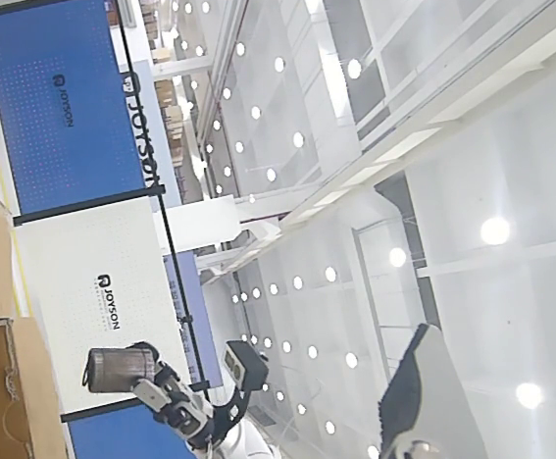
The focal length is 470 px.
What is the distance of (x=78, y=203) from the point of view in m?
3.074

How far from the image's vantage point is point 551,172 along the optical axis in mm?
4844

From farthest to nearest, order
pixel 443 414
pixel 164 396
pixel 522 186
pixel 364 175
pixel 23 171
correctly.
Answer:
pixel 364 175
pixel 522 186
pixel 23 171
pixel 164 396
pixel 443 414

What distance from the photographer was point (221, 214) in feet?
19.674

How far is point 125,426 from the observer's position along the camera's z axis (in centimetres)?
296.0

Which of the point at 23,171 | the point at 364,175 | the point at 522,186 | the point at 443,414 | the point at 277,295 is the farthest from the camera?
the point at 277,295

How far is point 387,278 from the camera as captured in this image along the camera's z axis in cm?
631.8

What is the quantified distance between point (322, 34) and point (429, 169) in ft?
6.550

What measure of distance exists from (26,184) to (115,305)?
1031 millimetres

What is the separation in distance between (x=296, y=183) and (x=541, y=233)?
9.940ft

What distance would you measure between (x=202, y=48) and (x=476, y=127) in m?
3.711

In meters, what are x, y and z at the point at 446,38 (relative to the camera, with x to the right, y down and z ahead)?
(1.557, -1.777, 5.123)

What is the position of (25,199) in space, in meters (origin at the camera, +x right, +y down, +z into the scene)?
(-1.708, -0.234, 3.004)

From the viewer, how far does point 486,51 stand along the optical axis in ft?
15.884

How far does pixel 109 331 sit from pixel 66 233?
0.739 m

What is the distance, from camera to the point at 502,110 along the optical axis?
501.6 centimetres

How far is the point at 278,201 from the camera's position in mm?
6553

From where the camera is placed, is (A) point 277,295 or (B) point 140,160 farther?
(A) point 277,295

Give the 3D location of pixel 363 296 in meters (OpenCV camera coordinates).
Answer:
(1.106, 0.889, 6.460)

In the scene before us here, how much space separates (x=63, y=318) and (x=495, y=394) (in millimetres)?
4423

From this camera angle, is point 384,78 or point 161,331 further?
point 384,78

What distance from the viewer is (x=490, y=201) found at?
16.826 feet
